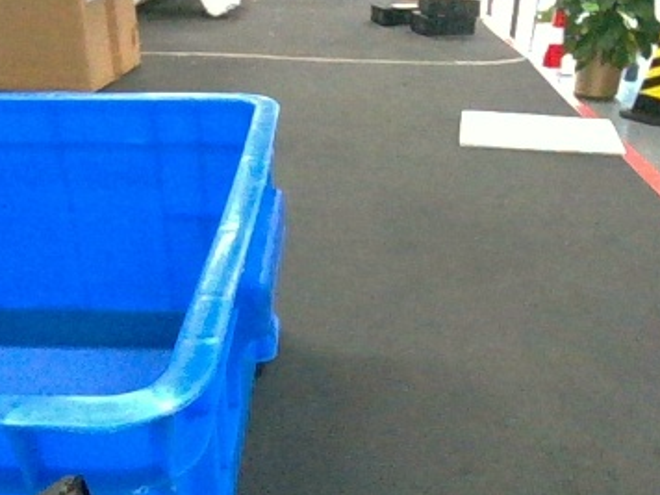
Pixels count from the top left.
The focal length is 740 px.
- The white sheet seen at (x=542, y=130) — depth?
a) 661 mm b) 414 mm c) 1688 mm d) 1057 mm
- d
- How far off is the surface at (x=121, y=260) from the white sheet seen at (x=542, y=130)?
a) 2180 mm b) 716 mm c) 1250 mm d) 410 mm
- b
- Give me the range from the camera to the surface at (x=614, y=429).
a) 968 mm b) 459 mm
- b
